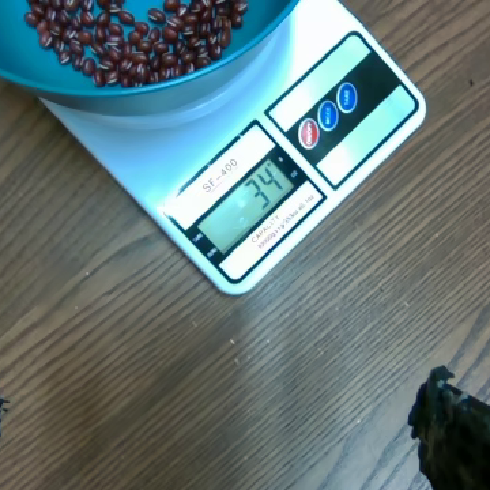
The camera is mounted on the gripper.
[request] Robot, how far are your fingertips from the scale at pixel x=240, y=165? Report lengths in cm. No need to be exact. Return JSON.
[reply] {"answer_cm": 15}
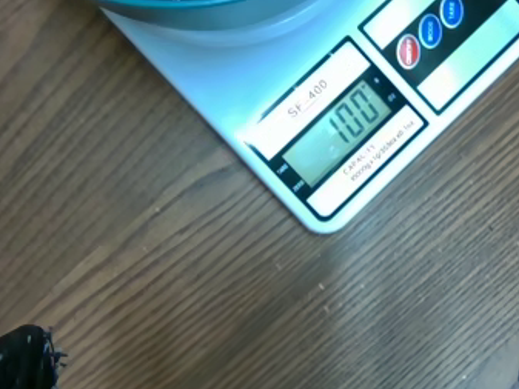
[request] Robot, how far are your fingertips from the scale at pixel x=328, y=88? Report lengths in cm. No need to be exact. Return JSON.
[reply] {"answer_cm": 15}
